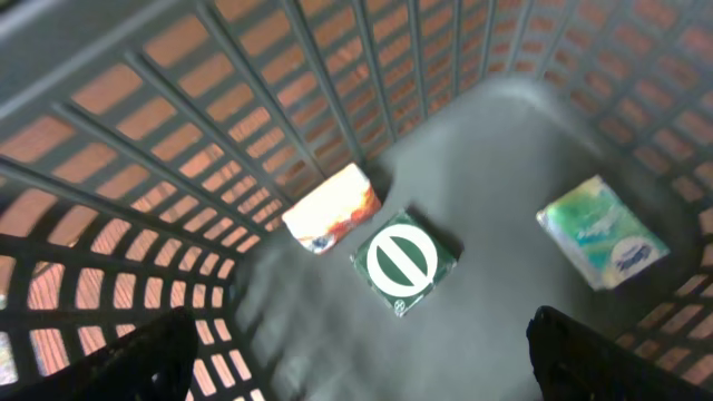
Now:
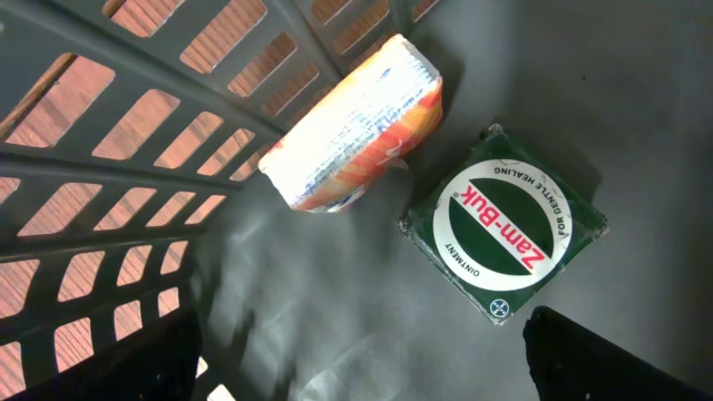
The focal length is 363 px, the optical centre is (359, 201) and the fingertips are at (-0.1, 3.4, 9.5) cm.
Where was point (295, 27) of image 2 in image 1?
[306, 158]
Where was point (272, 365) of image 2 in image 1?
[268, 350]
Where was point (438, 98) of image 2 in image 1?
[370, 192]
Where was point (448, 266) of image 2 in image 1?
[374, 282]
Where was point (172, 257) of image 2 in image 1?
[225, 268]
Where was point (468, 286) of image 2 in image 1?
[384, 293]
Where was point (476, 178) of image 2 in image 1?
[391, 236]
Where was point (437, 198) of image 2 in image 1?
[370, 244]
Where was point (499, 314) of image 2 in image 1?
[399, 309]
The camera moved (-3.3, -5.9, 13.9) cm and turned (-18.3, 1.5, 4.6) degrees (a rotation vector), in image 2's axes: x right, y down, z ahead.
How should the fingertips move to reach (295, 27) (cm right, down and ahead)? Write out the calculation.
Match in image 1: (306, 158)
Lens distortion: small, but there's too little parallax to triangulate reliably
Estimated depth ≈ 11.3 cm
Right of the camera = (x − centre x) × depth ÷ focal length = (295 − 359) × 11.3 ÷ 363 = -2.0 cm
Down from the camera = (y − centre y) × depth ÷ focal length = (27 − 201) × 11.3 ÷ 363 = -5.4 cm
From the fingertips = (right, down, depth) − fingertips = (-2.0, -5.4, 11.3) − (-0.1, 3.4, 9.5) = (-1.9, -8.8, 1.8) cm
Would closing now pinch that exact spot? no
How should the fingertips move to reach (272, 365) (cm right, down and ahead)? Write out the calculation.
Match in image 1: (268, 350)
Lens distortion: small
Without the rotation = (268, 350) rotated by (18.3, -1.5, -4.6) degrees = (272, 234)
Disparity in y = 234 − 365 = -131 px
Pixels from centre = 234 − 201 = 33 px
Depth = (focal length × move down − pixels from centre × move ahead) ÷ disparity = (363 × (-5.9) − 33 × 13.9) ÷ (-131) = (-2141.7 − 458.7) ÷ (-131) = -2600.4 ÷ (-131) = 19.9 cm
Right of the camera ≈ -4.8 cm
Down from the camera ≈ 9.1 cm
From the fingertips = (right, down, depth) − fingertips = (-4.8, 9.1, 19.9) − (-0.1, 3.4, 9.5) = (-4.7, 5.7, 10.4) cm
Would closing now pinch that exact spot? no
